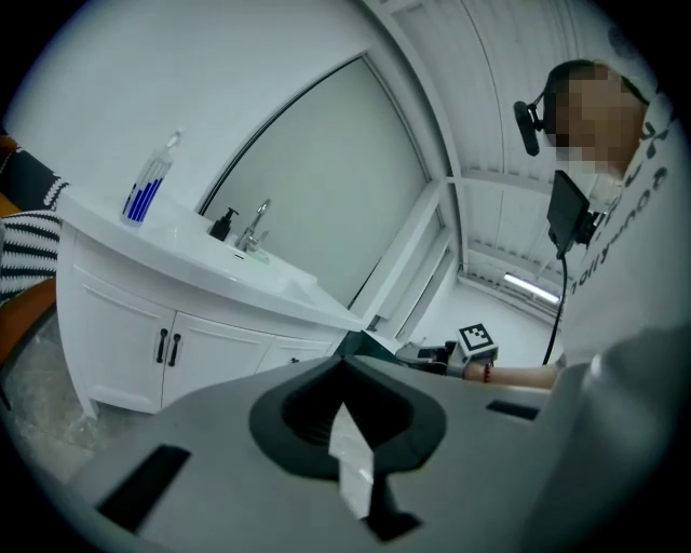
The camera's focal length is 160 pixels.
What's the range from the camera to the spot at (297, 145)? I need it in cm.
About 83.8 centimetres.
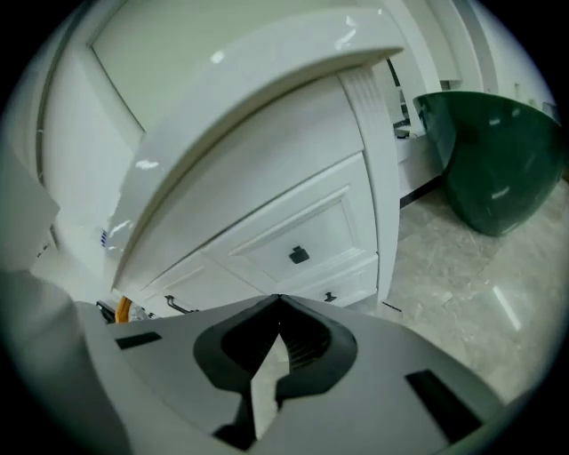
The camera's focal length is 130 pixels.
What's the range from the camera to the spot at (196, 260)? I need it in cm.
About 23.4 centimetres.
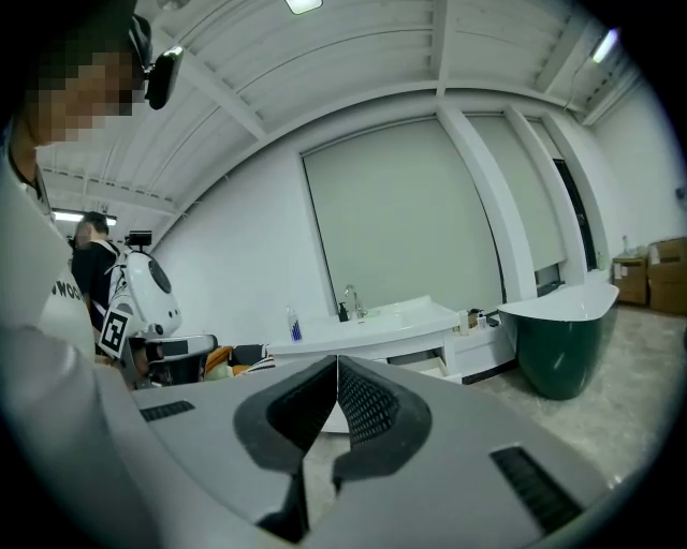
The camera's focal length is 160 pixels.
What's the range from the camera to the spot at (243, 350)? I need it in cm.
About 137.9 centimetres.
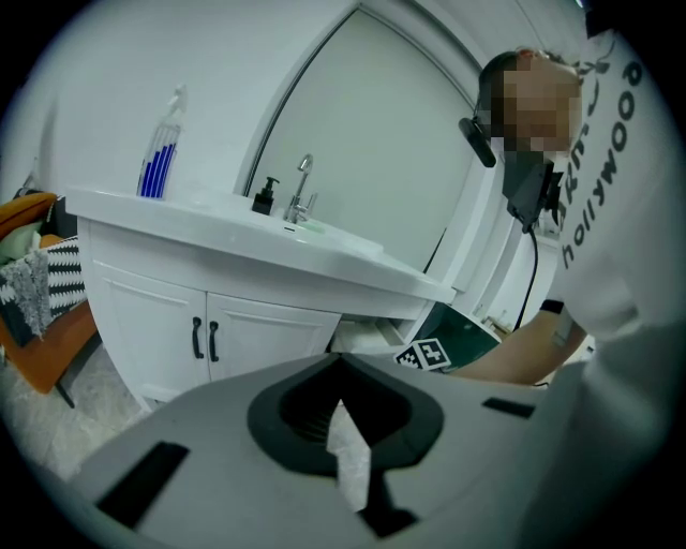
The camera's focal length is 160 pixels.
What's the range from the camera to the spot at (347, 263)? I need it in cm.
About 28.4 centimetres.
